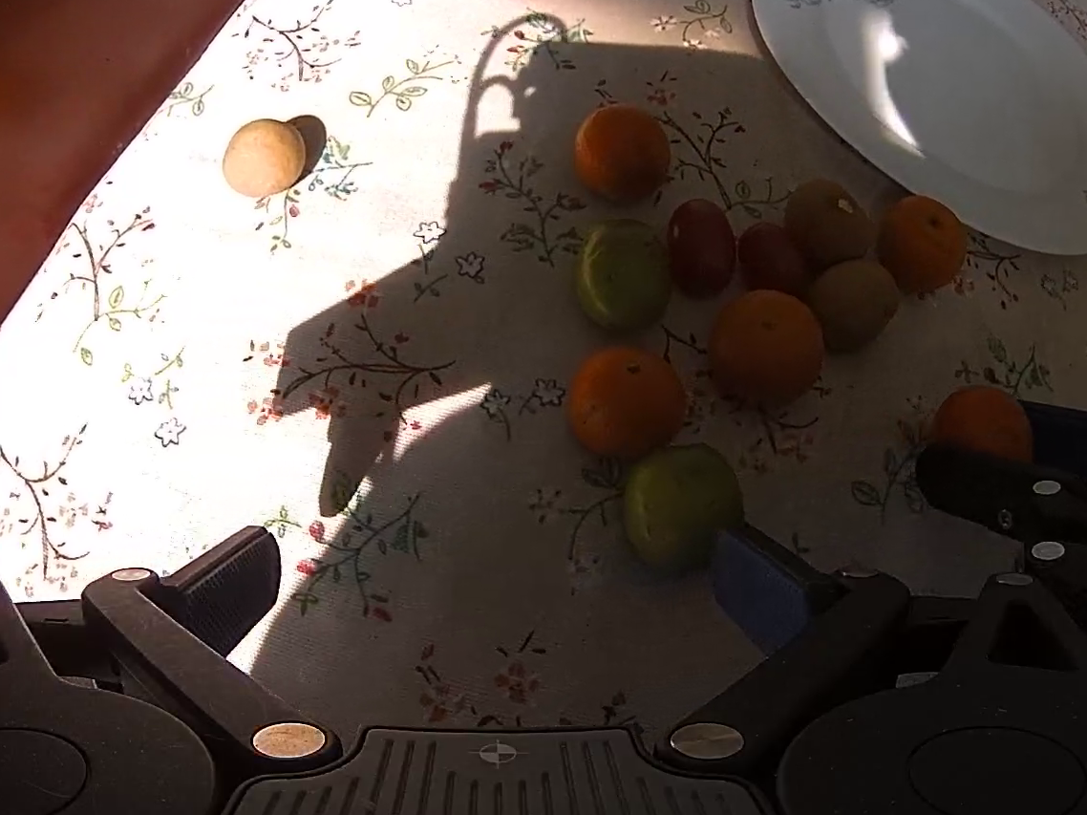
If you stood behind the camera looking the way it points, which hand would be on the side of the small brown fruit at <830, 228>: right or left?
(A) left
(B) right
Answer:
(B)
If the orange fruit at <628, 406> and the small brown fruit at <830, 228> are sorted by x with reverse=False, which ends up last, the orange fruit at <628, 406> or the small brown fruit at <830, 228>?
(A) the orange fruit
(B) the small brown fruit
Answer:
(B)
